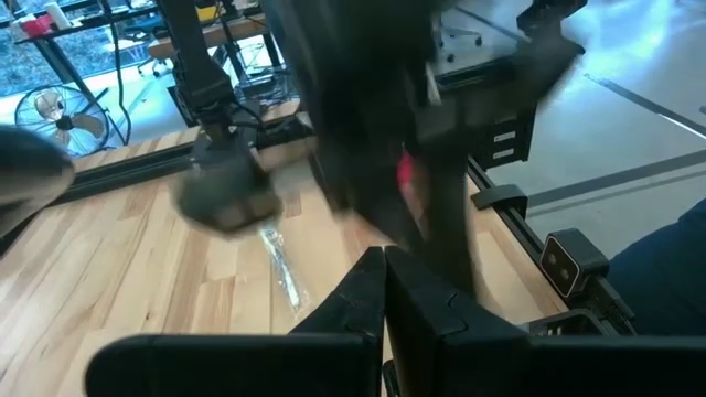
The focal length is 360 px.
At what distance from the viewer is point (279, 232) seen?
1.565 ft

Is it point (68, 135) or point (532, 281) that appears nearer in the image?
point (532, 281)

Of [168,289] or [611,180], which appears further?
[611,180]

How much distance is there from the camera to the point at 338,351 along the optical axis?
0.033m

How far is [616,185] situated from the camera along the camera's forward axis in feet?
4.967

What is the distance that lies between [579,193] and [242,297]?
1571mm

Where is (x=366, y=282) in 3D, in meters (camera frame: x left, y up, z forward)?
(-0.002, -0.018, 0.078)

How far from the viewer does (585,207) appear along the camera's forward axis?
1.456 meters

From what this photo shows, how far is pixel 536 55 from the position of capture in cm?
15.9

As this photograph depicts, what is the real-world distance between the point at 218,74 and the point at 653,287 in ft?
2.396

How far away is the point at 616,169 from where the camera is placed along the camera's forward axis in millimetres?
1592

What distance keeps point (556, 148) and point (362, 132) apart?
6.431 ft

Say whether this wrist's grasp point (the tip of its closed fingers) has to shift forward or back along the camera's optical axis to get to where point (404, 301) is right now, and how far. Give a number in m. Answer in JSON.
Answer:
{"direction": "back", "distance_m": 0.032}

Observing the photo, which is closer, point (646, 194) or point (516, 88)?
point (516, 88)

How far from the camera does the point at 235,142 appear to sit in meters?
0.649

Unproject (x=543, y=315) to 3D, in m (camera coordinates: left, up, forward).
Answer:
(-0.167, -0.101, 0.315)

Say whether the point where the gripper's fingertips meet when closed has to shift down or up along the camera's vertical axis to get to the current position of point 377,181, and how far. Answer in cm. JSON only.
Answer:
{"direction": "up", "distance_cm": 2.7}

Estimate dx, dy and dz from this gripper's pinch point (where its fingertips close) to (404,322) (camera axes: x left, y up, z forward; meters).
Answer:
(-0.001, -0.008, -0.031)

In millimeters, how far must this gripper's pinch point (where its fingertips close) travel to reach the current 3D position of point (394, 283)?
25

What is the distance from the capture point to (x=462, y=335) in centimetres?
5.7

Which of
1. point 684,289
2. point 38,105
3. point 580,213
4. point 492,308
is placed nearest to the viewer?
point 492,308

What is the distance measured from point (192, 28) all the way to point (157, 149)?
13.82 inches

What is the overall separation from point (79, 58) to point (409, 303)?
16.472ft

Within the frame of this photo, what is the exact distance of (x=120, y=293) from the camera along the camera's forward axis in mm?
446

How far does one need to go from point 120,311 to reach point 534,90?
1.581 feet

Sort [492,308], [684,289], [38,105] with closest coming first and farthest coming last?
[492,308]
[684,289]
[38,105]

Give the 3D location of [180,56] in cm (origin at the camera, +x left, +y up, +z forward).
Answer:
(24.9, 20.7, 50.4)
